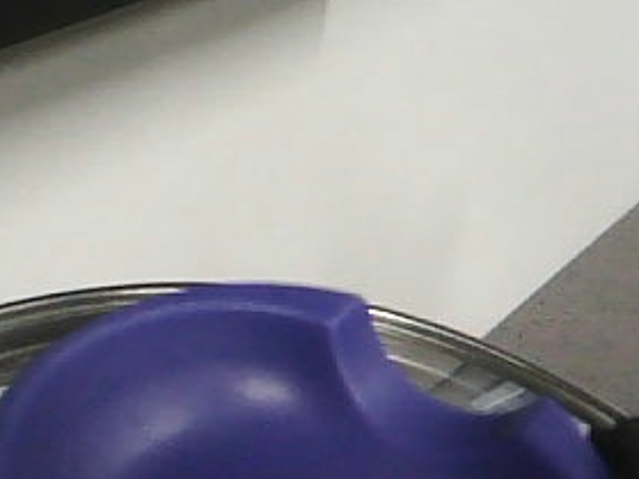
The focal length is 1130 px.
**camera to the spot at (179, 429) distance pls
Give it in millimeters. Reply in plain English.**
The z-distance from the camera to the spot at (179, 429) is 100 mm.

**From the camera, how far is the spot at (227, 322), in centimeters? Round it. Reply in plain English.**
The spot at (227, 322) sits 10 cm from the camera.

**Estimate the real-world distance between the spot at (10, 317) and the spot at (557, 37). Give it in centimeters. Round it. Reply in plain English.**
The spot at (10, 317) and the spot at (557, 37) are 58 cm apart.

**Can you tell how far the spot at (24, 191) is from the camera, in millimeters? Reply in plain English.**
Measured from the camera, the spot at (24, 191) is 416 mm away.

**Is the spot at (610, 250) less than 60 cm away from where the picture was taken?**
no

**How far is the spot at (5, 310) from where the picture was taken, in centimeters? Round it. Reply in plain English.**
Looking through the camera, the spot at (5, 310) is about 18 cm away.

